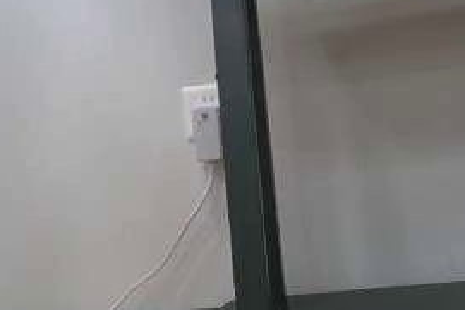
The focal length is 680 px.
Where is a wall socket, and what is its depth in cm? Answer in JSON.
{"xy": [199, 98], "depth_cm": 108.6}
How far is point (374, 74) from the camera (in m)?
1.070
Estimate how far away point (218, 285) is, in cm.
115.5
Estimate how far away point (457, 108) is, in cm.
107.4
